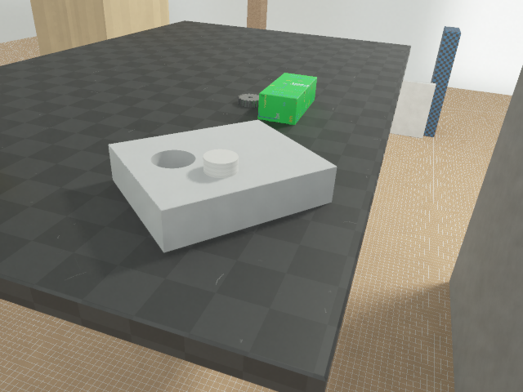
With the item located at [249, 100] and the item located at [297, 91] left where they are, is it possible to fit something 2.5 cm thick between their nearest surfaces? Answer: no
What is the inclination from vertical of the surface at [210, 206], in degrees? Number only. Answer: 0
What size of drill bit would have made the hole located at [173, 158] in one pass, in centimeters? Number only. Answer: 4.8
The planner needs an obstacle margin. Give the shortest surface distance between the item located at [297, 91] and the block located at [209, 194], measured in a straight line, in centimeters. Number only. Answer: 12.4
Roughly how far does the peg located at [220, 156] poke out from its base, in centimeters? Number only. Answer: 1.6
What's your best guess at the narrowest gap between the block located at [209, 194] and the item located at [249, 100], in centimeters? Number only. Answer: 19.0
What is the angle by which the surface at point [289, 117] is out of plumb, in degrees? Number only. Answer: 0
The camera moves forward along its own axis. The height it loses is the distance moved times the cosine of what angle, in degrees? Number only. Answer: 61
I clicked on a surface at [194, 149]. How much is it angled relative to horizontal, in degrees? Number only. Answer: 1
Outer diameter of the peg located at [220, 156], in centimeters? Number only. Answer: 3.6
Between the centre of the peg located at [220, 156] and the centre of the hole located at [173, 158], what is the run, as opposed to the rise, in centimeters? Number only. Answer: 5.8
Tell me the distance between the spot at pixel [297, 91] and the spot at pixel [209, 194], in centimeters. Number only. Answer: 38.4
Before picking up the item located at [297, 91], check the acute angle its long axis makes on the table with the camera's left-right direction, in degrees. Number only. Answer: 72
